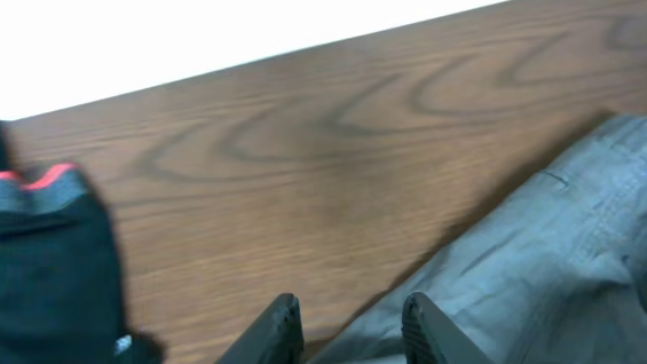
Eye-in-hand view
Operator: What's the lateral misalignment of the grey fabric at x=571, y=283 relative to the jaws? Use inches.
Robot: 7.0 inches right
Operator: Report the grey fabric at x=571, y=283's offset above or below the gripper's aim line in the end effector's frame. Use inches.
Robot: 5.2 inches down
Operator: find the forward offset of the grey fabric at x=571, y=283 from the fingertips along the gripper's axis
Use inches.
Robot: around 6.3 inches
